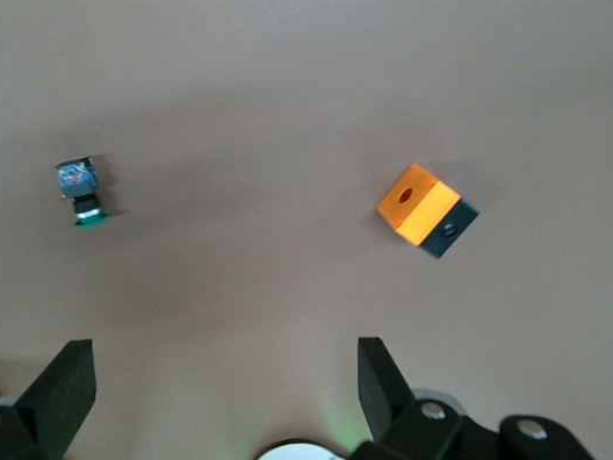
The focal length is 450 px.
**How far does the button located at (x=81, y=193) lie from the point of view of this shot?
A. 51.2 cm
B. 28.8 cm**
A

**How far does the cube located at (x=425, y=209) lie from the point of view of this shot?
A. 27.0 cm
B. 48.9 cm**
B

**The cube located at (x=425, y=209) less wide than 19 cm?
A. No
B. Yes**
B

